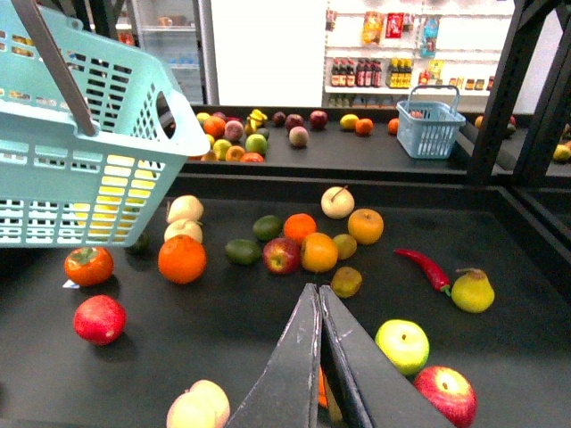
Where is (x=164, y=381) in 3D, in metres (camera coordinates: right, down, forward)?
(-0.190, 0.256, 0.553)

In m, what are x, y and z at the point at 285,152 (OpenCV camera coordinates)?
(-0.002, -0.277, 1.508)

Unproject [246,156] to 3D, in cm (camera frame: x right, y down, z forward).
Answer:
(-13.9, -22.1, 127.3)

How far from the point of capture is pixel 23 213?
38.0 cm

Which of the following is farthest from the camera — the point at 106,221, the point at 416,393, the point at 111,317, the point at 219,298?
the point at 219,298

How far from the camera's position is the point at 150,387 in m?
0.54

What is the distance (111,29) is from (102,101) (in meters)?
0.48

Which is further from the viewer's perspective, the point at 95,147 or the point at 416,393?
the point at 95,147

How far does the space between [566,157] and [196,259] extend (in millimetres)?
1508

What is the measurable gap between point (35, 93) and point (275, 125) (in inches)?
56.38

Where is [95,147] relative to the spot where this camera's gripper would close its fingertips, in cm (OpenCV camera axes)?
(-18.4, -8.8, 22.7)

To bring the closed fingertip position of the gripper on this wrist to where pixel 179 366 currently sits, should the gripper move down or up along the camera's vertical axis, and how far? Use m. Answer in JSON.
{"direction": "down", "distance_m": 0.219}

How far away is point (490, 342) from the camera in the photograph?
2.040 feet

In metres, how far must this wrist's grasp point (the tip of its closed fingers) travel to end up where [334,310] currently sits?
0.02

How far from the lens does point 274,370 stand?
67 mm

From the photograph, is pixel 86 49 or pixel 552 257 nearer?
pixel 86 49

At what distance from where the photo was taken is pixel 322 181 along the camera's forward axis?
3.463 feet

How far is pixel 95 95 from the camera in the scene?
0.55 m

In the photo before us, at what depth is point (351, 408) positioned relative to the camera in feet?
0.22

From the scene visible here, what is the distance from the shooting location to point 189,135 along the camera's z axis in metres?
0.41

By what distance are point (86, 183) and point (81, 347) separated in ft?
1.23

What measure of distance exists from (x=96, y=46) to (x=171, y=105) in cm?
16.6

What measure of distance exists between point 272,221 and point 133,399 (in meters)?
0.49

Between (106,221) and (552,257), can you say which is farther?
(552,257)

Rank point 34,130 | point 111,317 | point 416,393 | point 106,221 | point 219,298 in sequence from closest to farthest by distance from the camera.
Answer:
point 416,393 < point 34,130 < point 106,221 < point 111,317 < point 219,298

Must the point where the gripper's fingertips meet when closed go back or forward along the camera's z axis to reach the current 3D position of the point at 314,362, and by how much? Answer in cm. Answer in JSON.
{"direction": "back", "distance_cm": 2.8}

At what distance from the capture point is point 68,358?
58.4cm
